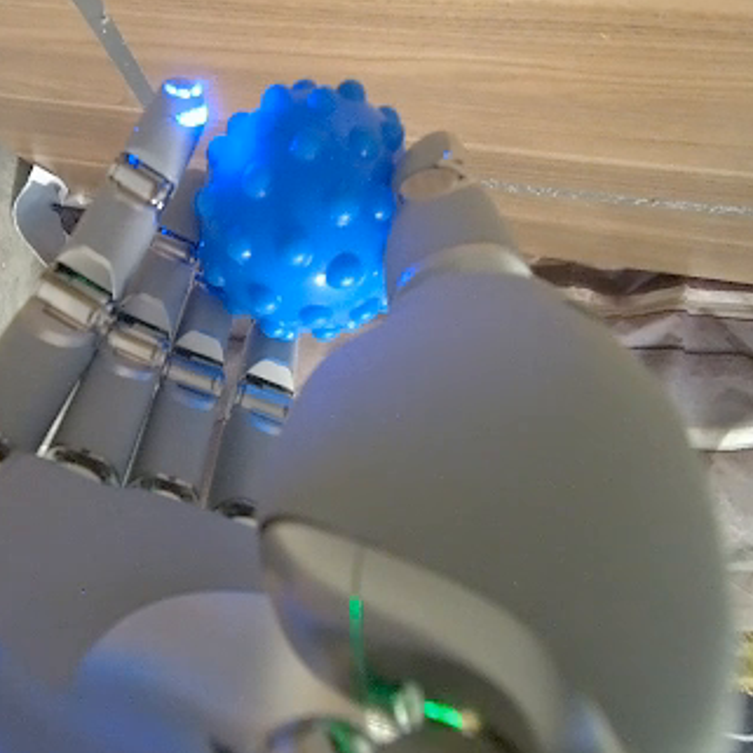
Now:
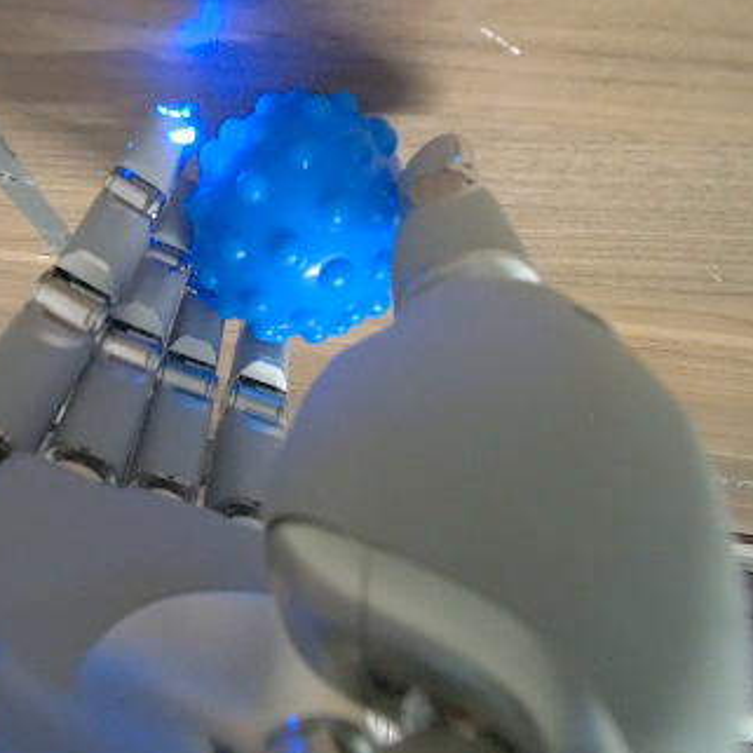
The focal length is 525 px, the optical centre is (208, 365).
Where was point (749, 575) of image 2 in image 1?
[706, 319]
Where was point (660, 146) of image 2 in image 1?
out of view
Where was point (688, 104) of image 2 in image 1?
out of view
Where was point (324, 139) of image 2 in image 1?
moved
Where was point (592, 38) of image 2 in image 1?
out of view
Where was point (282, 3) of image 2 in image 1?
out of view
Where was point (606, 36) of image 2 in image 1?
out of view
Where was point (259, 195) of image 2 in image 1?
moved
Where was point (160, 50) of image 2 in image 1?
out of view
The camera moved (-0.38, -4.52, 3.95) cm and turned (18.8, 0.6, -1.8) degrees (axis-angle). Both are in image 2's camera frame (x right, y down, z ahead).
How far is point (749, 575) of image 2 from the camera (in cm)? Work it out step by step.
In image 1: (706, 319)
Lens distortion: small, but non-square pixels can throw off triangulation
Depth by eye ≈ 64.3 cm
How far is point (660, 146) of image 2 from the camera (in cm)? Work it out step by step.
In image 1: out of view, so can't triangulate
Depth by eye ≈ 13.5 cm
